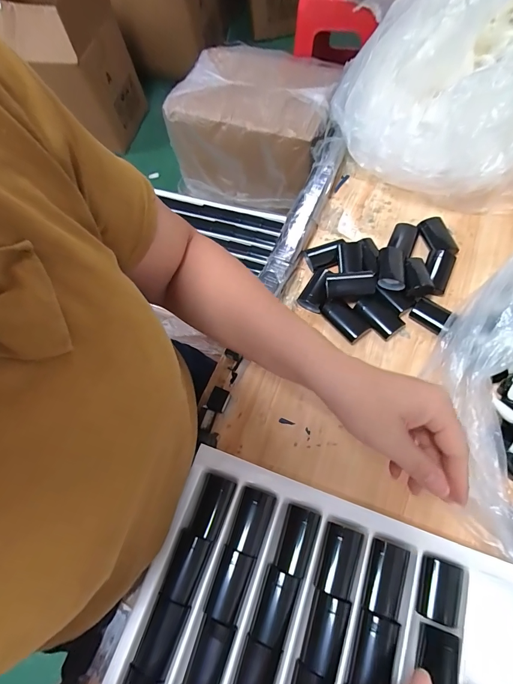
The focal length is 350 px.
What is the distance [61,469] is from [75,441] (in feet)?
0.048

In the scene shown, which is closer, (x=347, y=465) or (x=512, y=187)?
(x=347, y=465)

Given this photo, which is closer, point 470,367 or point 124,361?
point 124,361

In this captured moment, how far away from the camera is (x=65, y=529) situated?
17.7 cm

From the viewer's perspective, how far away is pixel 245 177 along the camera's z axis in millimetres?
1257

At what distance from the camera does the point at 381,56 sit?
54.5 centimetres

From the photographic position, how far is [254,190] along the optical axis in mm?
1281

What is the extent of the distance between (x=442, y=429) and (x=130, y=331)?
22.5 centimetres

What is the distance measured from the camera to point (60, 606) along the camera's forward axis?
7.07 inches

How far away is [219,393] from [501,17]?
75.7 centimetres

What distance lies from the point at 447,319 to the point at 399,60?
16.71 inches

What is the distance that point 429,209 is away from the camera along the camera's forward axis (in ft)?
1.658

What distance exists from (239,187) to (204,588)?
4.156 ft

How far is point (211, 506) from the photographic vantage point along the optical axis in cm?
35.7

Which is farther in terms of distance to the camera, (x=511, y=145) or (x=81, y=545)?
(x=511, y=145)

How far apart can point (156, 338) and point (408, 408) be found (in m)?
0.183

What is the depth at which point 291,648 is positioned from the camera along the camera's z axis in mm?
304

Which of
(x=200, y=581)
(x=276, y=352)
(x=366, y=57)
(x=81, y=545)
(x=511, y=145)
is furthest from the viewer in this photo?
(x=366, y=57)

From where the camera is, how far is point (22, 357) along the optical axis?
17.0 centimetres

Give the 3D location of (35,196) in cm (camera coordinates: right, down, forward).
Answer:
(-11.7, -7.7, 18.6)

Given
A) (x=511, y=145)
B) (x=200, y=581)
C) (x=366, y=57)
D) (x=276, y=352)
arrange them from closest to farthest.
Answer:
(x=276, y=352) → (x=200, y=581) → (x=511, y=145) → (x=366, y=57)

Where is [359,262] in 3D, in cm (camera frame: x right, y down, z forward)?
(14.4, -11.1, 48.9)

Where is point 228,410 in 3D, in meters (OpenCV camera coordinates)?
(-0.033, 0.082, 0.416)
